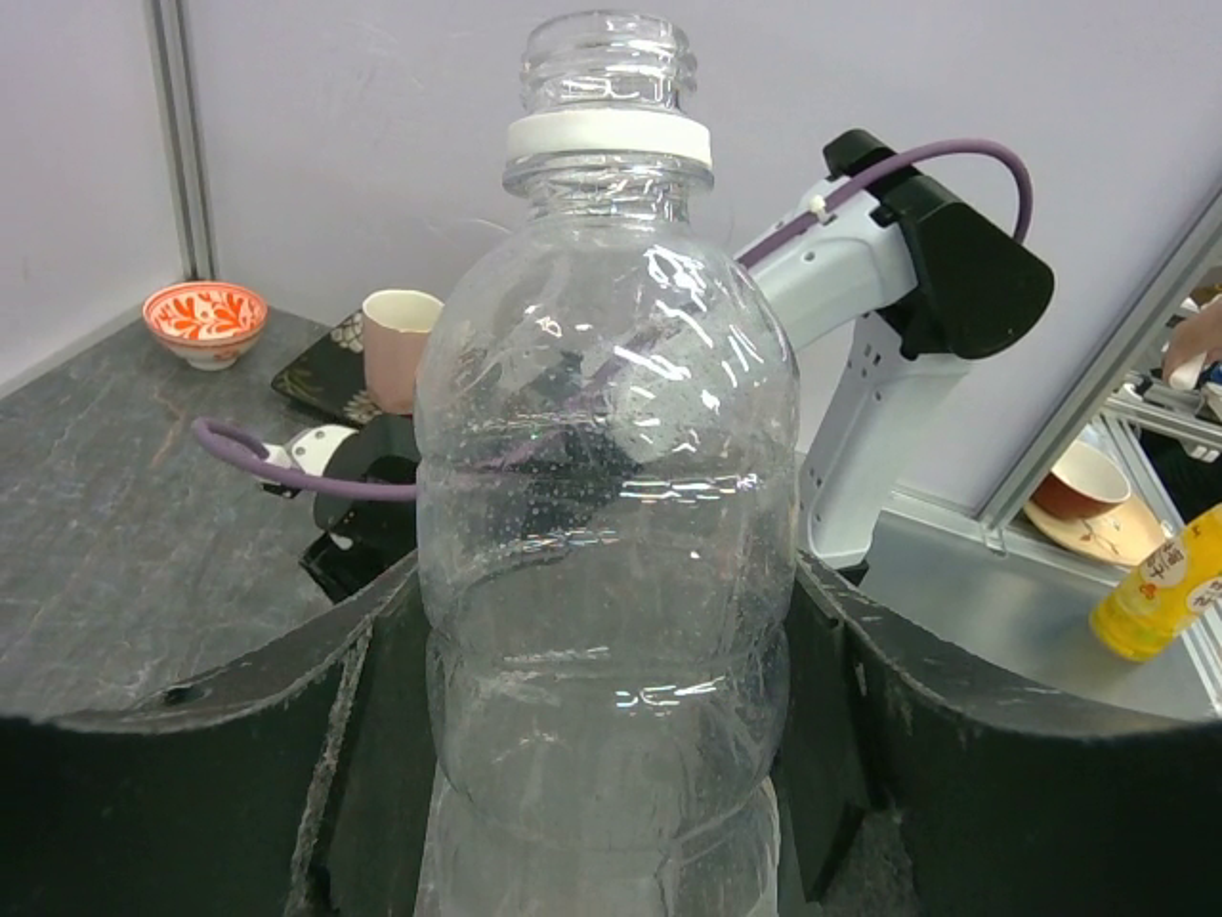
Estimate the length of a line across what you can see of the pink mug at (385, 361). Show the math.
Actual size ≈ 11.9 cm
Edge pixels: (374, 402), (406, 290)
Size in pixels = √((406 − 374)² + (402 − 290)²) = 116 px
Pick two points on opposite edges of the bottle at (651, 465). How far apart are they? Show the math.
Actual size ≈ 5.2 cm
Edge pixels: (421, 465), (793, 465)
Size in pixels = 793 − 421 = 372 px
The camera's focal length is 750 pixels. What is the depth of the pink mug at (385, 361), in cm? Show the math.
Depth = focal length × actual size / size in pixels = 750 × 11.9 / 116 = 76.9 cm
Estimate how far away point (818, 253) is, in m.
0.38
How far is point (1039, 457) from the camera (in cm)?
82.9
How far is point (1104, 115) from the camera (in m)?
0.64
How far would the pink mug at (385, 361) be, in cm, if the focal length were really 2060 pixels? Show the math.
Depth = focal length × actual size / size in pixels = 2060 × 11.9 / 116 = 211.3 cm
